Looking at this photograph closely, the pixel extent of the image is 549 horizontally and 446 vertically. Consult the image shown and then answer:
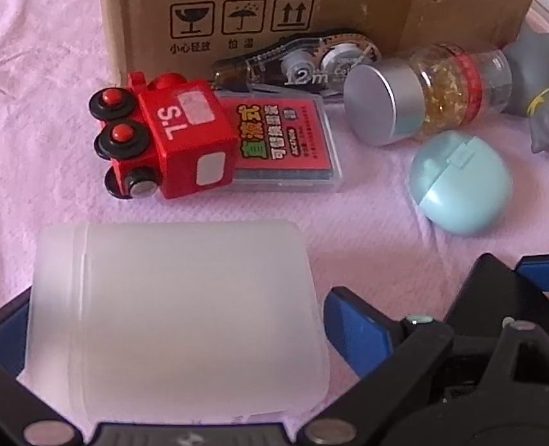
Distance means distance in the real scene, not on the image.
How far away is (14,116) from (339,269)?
17.0cm

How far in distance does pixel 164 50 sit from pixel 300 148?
77 millimetres

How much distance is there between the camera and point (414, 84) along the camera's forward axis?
0.672ft

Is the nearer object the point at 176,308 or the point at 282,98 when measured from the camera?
the point at 176,308

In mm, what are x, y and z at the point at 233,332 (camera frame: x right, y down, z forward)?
(-10, 27, 118)

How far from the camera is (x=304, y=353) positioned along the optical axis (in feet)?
0.386

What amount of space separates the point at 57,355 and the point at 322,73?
0.593ft

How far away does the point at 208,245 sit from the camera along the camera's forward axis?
0.131m

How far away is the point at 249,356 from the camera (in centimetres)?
11.5

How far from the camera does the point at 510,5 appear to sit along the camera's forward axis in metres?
0.240

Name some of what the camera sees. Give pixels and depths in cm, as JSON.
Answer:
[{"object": "bottle", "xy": [426, 94], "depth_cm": 20.9}, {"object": "flat red card case", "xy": [289, 146], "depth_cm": 21.0}, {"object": "correction tape dispenser", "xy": [297, 63], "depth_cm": 22.2}, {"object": "frosted white jar", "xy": [176, 319], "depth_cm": 11.7}, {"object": "red toy train", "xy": [167, 139], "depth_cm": 16.5}, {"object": "cardboard box", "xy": [323, 4], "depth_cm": 21.1}]

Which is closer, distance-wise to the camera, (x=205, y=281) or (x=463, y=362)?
(x=463, y=362)

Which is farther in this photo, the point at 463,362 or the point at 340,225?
the point at 340,225

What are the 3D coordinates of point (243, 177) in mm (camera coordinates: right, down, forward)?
(-13, -19, 199)

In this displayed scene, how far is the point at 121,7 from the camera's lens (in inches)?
7.14

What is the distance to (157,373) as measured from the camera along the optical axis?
10.9 centimetres

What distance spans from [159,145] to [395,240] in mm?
107

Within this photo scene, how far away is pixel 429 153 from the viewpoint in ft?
0.692
